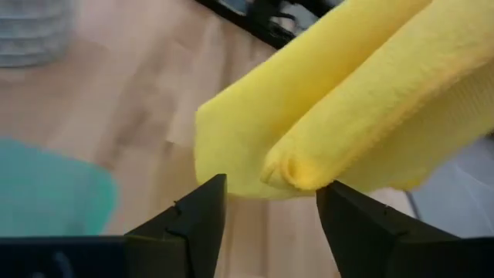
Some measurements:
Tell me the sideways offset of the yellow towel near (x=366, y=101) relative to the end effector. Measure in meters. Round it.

0.03 meters right, approximately.

